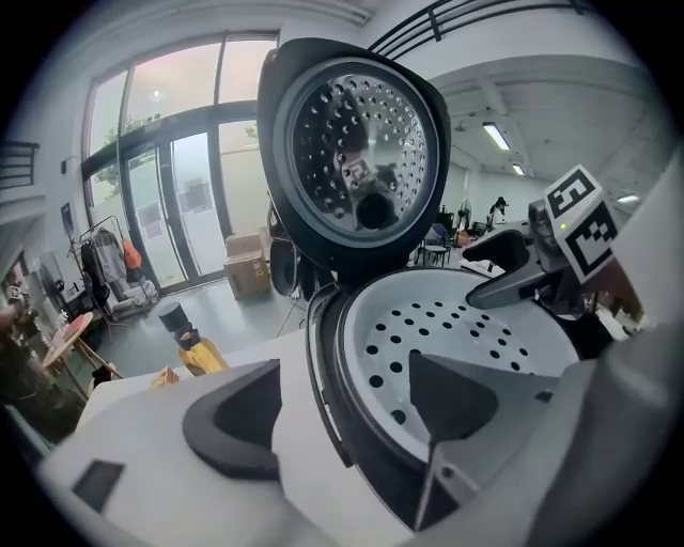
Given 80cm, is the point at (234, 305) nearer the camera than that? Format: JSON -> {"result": false}
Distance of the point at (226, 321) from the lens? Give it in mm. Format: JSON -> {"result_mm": 1489}
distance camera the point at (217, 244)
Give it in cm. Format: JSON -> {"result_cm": 213}
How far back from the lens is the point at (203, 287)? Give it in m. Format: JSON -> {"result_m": 2.09}
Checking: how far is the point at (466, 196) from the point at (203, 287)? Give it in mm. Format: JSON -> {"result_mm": 6642}
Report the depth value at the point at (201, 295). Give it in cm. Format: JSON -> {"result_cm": 191}
